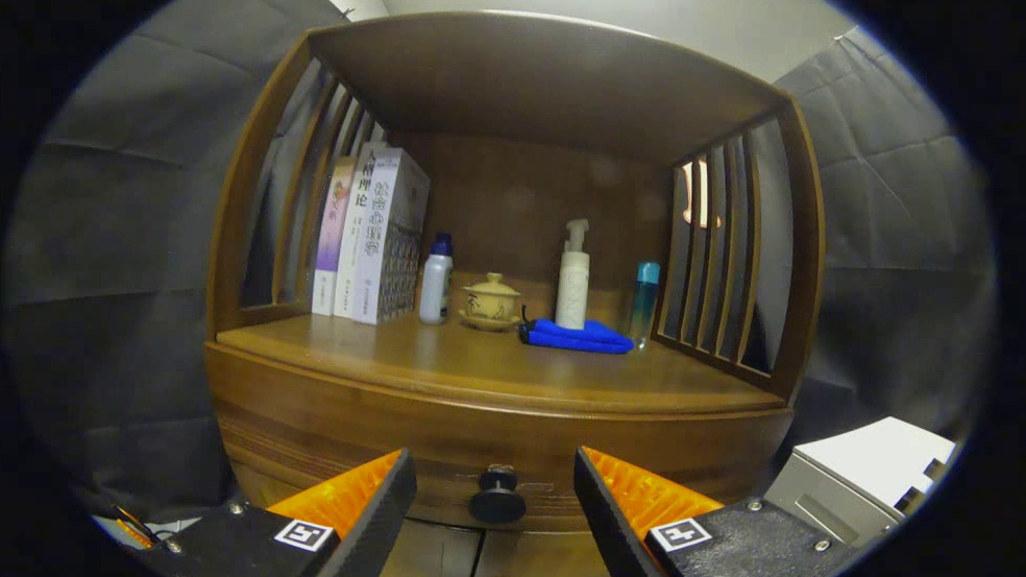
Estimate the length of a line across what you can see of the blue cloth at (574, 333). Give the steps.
Real size: about 13.3 cm
Opposite edges: (524, 329), (629, 339)
Size in the image = sqrt((629 - 524)^2 + (339 - 329)^2) = 105 px
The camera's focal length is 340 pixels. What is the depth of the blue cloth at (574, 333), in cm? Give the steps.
Distance from the camera = focal length * real size / size in the image = 340 * 13.3 / 105 = 43.1 cm
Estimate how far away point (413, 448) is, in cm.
22.2
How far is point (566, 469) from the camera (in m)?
0.221
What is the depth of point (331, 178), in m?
0.378
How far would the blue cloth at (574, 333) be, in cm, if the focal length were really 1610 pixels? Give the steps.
Distance from the camera = focal length * real size / size in the image = 1610 * 13.3 / 105 = 203.9 cm
